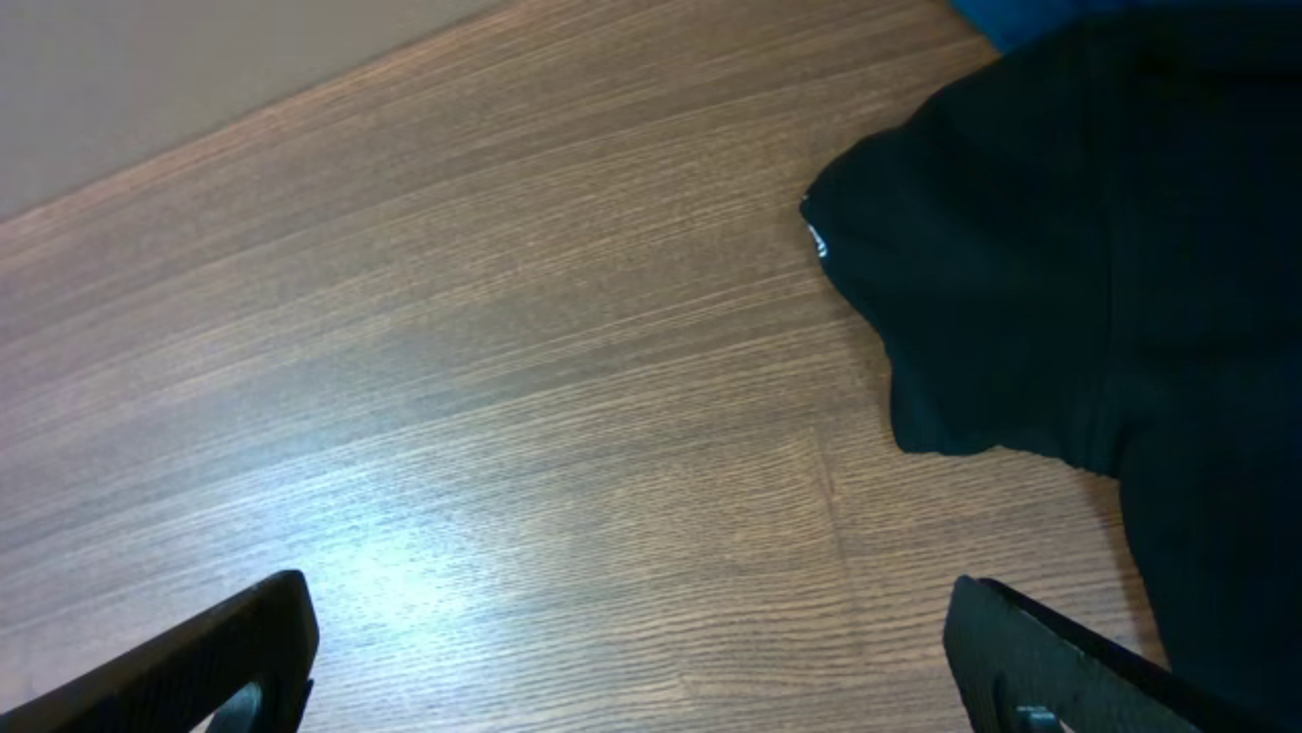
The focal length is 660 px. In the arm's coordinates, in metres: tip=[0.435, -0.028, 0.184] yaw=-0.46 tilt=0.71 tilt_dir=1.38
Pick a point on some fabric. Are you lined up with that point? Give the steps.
Fabric: pixel (1054, 227)
Spot straight below the gripper: (750, 561)
Gap right in the image: about 0.125 m
Gap up in the image: about 0.128 m
Image right, in the arm's axes = (cos(yaw), sin(yaw)) = (cos(-0.46), sin(-0.46)) = (0.896, -0.444)
Image up, in the arm's axes = (-sin(yaw), cos(yaw)) = (0.444, 0.896)
Move = gap right * image right + gap up * image up = 0.125 * (0.896, -0.444) + 0.128 * (0.444, 0.896) = (0.169, 0.059) m
Target = tip + move = (0.435, -0.028) + (0.169, 0.059) = (0.604, 0.031) m
Length of the move = sqrt(0.169^2 + 0.059^2) = 0.179 m
Lined up (within 0.02 m)? 0.179 >= 0.02, so no
